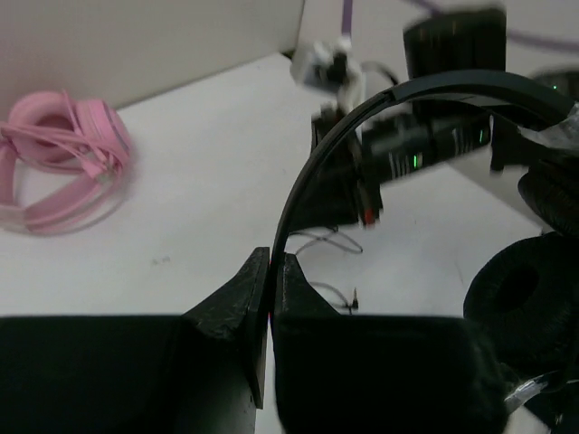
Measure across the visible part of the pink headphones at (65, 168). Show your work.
Real size ~ 18.6 cm
Opposite edges: (65, 94), (65, 228)
Size in pixels = 228 - 94 = 134 px
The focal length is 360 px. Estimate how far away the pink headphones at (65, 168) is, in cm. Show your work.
Distance = focal length * real size / size in pixels = 360 * 18.6 / 134 = 50.0 cm
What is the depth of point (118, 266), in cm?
46.2
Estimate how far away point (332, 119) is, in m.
0.303
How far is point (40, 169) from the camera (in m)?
0.531
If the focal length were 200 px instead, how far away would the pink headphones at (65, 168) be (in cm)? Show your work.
Distance = focal length * real size / size in pixels = 200 * 18.6 / 134 = 27.8 cm
